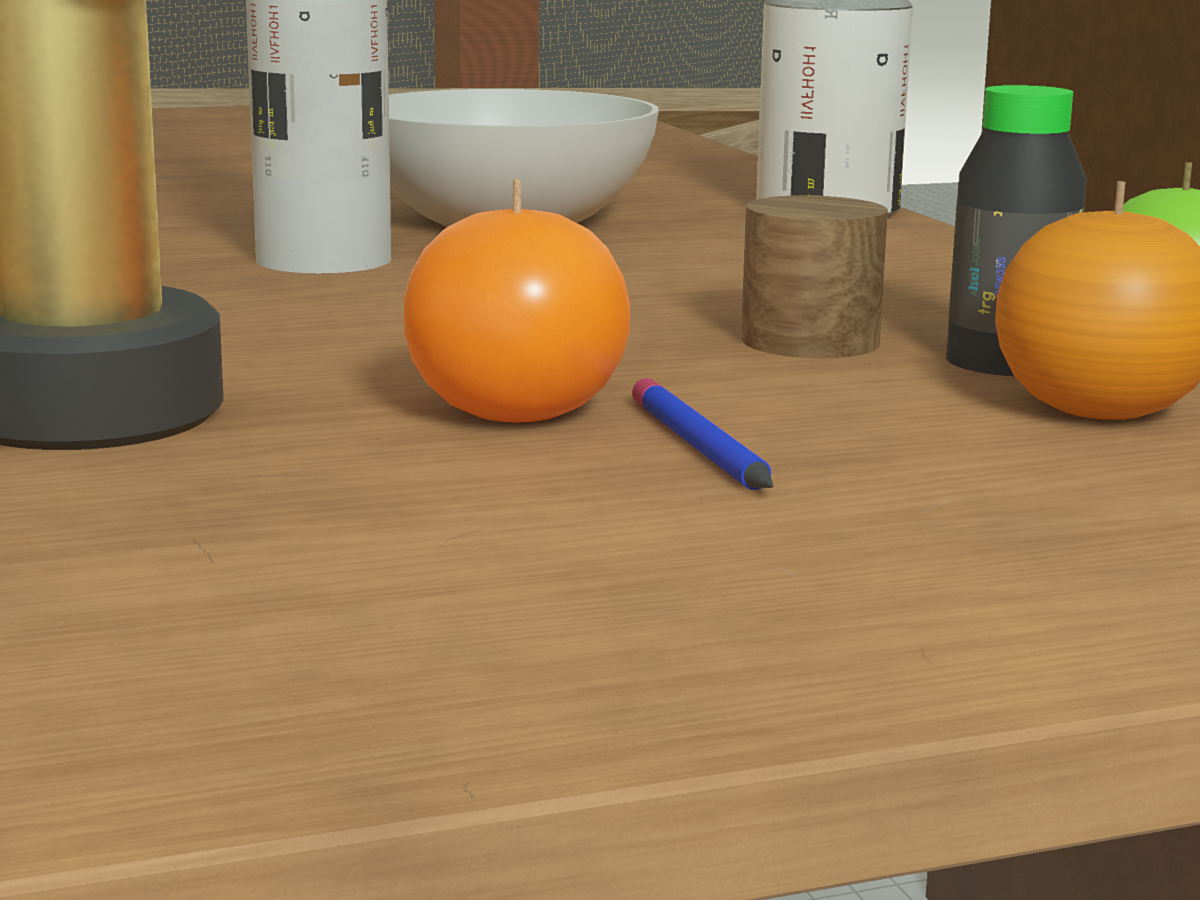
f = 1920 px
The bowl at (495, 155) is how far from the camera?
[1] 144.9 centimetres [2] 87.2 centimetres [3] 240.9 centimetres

2

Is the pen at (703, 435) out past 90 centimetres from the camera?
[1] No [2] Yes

1

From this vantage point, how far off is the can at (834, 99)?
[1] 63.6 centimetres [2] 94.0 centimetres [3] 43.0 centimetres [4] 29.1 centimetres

2

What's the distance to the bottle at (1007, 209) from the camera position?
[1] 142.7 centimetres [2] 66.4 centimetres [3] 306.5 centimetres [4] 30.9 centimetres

2

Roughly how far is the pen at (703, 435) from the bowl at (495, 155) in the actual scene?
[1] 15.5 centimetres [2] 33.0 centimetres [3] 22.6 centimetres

2

